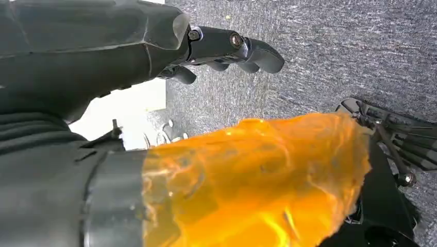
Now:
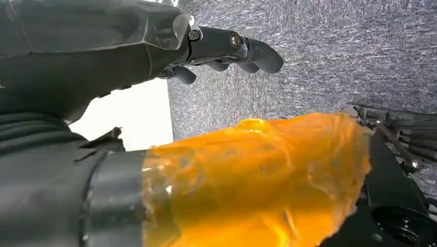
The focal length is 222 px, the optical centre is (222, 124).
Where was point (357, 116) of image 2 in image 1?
[357, 111]
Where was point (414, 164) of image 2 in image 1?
[407, 179]
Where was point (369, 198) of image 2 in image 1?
[363, 214]
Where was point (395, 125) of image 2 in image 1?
[392, 128]
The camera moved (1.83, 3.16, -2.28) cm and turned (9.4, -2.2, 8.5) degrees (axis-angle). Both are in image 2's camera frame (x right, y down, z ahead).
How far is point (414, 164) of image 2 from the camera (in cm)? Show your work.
In image 1: (407, 179)
Lens distortion: small
With the camera's turn undone = (407, 179) rotated by (-9.4, 2.2, -8.5) degrees = (441, 190)
Parallax in x = 441 - 414 = 27 px
Pixels from centre = 441 - 222 = 219 px
Depth = (focal length · move right - pixels from centre · move ahead) / parallax = (222 · 1.83 - 219 · (-2.28)) / 27 = (406.26 - (-499.32)) / 27 = 905.58 / 27 = 33.5 cm
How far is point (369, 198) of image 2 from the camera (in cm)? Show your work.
In image 1: (363, 214)
Lens distortion: small
With the camera's turn undone = (363, 214) rotated by (-9.4, 2.2, -8.5) degrees = (403, 237)
Parallax in y = 237 - 198 = 39 px
Pixels from centre = 237 - 124 = 113 px
Depth = (focal length · move down - pixels from centre · move ahead) / parallax = (222 · 3.16 - 113 · (-2.28)) / 39 = (701.52 - (-257.64)) / 39 = 959.16 / 39 = 24.6 cm
